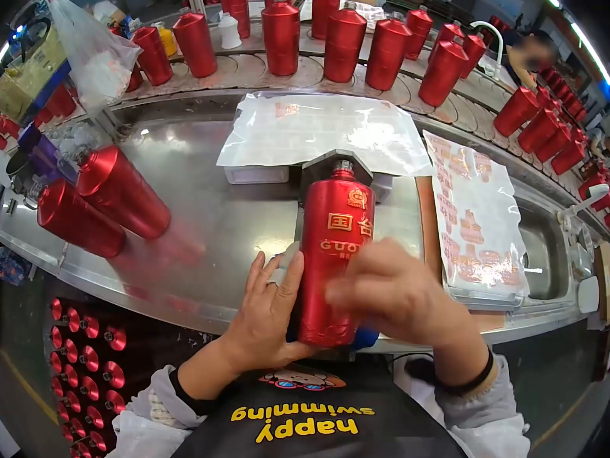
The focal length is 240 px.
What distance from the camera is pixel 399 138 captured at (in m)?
0.383

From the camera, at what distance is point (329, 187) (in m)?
0.268

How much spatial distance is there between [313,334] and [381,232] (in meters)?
0.223

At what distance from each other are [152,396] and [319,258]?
0.926 feet

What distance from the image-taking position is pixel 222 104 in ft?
1.551

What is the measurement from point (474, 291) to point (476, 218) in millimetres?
165

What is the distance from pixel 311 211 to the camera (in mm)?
272

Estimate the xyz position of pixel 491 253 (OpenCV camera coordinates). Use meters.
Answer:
(0.402, 0.046, 0.391)

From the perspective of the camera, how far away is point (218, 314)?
0.318 m

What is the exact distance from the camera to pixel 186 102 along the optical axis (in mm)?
469

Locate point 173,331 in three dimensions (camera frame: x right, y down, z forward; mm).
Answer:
(-390, 304, 583)

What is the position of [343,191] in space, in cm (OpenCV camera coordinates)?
(4.1, -3.9, 24.7)

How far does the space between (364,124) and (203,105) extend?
0.373 meters

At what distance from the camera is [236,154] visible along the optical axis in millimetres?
342

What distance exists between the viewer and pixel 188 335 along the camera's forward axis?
2.019 feet

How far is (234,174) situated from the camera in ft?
1.253
